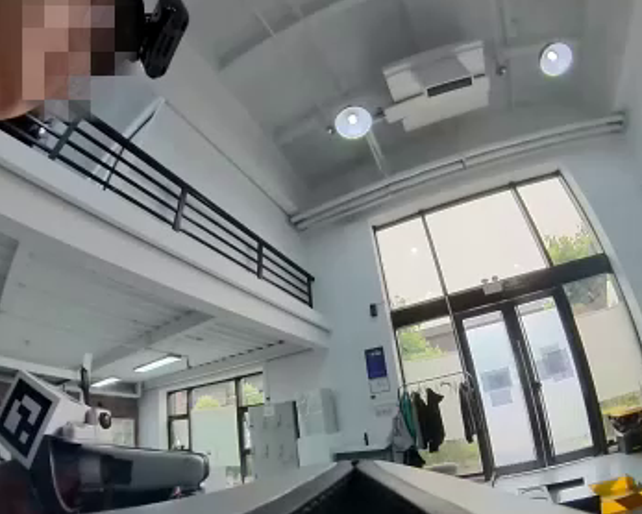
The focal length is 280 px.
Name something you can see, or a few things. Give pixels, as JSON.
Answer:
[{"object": "yellow tray", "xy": [615, 498]}]

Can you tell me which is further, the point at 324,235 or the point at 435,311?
the point at 324,235

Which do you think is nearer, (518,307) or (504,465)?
(504,465)

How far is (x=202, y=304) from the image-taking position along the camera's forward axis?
2540mm

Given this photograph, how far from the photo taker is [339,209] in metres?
4.874

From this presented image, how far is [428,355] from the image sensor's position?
3.634 metres

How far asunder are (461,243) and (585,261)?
1.931 metres

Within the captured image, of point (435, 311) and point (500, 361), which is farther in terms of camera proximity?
point (435, 311)

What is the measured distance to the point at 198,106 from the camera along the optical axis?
3696mm

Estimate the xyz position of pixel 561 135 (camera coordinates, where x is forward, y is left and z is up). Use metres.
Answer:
(3.568, -3.717, 2.195)

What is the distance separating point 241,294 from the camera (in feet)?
9.629

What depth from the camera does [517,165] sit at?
13.171 ft

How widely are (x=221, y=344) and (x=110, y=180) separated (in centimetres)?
287.2

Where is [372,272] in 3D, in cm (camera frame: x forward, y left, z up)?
(438.3, -81.3, -23.3)

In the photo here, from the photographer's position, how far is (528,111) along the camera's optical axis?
4.190 m

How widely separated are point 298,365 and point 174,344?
1.976m

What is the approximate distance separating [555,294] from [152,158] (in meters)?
5.145

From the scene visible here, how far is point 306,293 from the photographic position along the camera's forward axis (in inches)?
180.33
